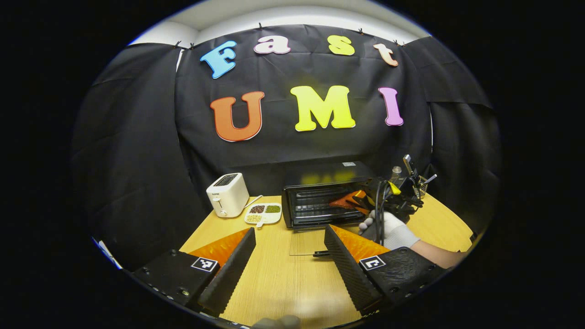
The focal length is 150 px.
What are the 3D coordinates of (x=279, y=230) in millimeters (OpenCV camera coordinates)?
(-41, 248, 460)

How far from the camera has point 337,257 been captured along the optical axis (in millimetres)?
96

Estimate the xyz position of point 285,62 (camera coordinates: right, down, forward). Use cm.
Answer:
(-3.0, -66.6, 61.3)

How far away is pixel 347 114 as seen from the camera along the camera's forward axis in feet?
2.253

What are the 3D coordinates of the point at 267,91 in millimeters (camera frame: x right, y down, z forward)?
(-124, -455, 665)

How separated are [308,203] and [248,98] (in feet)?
2.141

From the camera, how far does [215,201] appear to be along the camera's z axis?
19.85 inches

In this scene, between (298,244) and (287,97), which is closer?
(298,244)

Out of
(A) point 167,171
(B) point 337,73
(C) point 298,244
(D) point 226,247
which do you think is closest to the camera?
(D) point 226,247

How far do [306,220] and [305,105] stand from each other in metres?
0.607

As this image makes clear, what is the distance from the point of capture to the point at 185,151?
26.18 inches

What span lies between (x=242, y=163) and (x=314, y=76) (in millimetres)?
664

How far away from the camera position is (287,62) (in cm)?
61.2

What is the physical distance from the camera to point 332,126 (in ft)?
2.321

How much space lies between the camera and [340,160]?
0.732m

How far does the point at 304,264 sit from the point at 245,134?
68.0 cm

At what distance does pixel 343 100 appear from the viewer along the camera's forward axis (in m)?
0.666

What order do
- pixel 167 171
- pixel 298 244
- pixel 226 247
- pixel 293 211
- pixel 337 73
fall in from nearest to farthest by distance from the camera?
pixel 226 247 → pixel 298 244 → pixel 293 211 → pixel 167 171 → pixel 337 73

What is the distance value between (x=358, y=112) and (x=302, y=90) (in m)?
0.325

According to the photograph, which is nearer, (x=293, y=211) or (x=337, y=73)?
(x=293, y=211)

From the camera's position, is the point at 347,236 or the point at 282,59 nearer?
the point at 347,236

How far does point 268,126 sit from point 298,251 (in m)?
0.631

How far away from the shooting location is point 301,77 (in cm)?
64.3
